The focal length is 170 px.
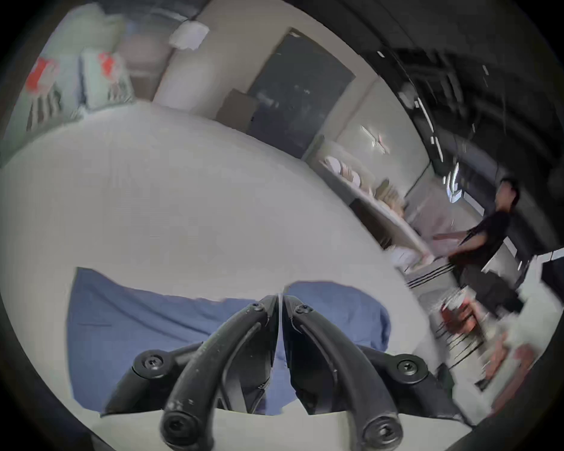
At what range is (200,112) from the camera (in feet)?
6.687

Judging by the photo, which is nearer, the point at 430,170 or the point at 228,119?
the point at 228,119

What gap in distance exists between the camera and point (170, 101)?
172.5 cm

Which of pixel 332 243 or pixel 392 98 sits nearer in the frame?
pixel 332 243

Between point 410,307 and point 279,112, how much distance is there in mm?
2996

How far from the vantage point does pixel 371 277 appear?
1.527 ft

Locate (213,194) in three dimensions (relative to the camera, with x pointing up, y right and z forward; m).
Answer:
(0.069, -0.150, 0.354)

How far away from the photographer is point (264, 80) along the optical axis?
6.597ft

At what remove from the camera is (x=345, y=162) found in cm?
310.0

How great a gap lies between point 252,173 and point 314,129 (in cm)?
280.9

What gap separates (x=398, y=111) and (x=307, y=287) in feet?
14.906

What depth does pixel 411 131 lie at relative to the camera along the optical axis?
3141 millimetres

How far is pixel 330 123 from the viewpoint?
275.1cm

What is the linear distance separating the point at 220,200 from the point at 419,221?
785.6cm

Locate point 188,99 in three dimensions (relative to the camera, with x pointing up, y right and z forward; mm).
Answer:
(1870, -1398, 1828)

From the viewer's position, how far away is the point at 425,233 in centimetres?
538.5

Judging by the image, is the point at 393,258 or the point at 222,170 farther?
the point at 393,258

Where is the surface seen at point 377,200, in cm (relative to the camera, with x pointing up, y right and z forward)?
(68.9, 260.2, 414.7)

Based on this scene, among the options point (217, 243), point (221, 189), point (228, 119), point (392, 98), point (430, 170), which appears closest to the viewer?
point (217, 243)

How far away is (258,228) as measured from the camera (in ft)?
1.145

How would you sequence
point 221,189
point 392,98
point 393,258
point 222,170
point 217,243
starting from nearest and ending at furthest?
point 217,243 → point 221,189 → point 222,170 → point 393,258 → point 392,98

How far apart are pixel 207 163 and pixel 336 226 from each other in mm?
498

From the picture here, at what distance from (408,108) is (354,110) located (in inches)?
69.17
